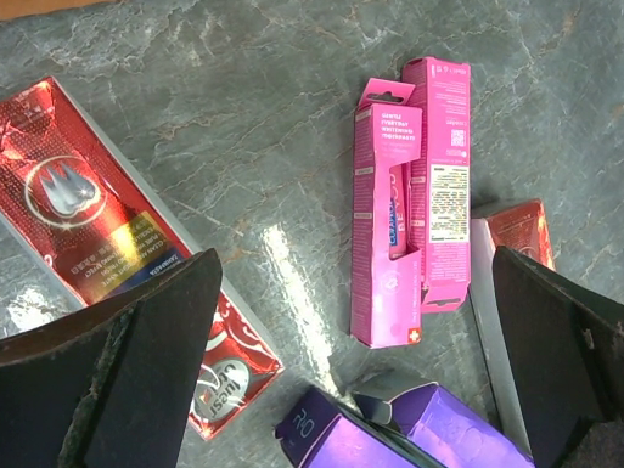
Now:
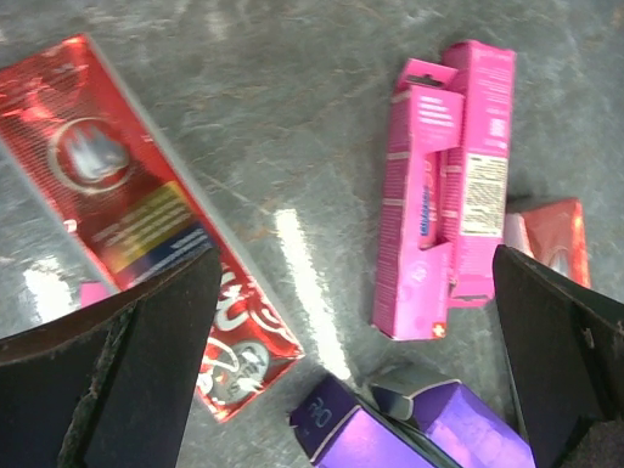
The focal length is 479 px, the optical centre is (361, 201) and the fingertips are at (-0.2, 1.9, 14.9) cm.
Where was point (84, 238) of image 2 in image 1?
[62, 272]
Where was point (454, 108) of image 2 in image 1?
[414, 122]
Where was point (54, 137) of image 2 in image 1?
[27, 177]
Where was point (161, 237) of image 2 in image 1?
[138, 265]
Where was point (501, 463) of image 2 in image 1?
[483, 460]
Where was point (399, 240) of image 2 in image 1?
[370, 251]
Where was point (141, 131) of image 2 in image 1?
[112, 166]
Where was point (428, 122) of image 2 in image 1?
[390, 137]
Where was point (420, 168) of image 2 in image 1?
[386, 181]
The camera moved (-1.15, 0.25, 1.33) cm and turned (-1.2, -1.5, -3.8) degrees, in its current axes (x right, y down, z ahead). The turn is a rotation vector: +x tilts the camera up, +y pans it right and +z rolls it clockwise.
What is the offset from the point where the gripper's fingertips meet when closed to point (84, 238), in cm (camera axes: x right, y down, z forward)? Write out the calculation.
In image 1: (62, 272)
Lens distortion: small
Without the rotation = (62, 272) rotated by (1.2, 1.5, 3.8) degrees = (76, 242)
Parallax in x = 76 - 84 = -8 px, too small to triangulate
Depth by eye ≈ 21.8 cm
Right of the camera = (x - centre x) · depth / focal length = (84 - 361) · 21.8 / 479 = -12.6 cm
Down from the camera = (y - centre y) · depth / focal length = (238 - 201) · 21.8 / 479 = 1.7 cm
From the fingertips = (right, down, depth) - fingertips = (-12.6, 1.7, 21.8) - (-0.2, 1.9, 14.9) = (-12.4, -0.2, 6.9) cm
Would the fingertips close on that exact spot? no
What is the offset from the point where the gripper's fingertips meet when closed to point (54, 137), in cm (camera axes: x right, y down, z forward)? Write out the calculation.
In image 1: (27, 177)
Lens distortion: small
Without the rotation = (27, 177) rotated by (1.2, 1.5, 3.8) degrees = (47, 146)
Parallax in y = 146 - 137 = 9 px, too small to triangulate
Depth by eye ≈ 21.1 cm
Right of the camera ≈ -13.7 cm
Down from the camera ≈ -2.8 cm
From the fingertips = (right, down, depth) - fingertips = (-13.7, -2.8, 21.1) - (-0.2, 1.9, 14.9) = (-13.5, -4.7, 6.2) cm
Would the fingertips close on that exact spot? no
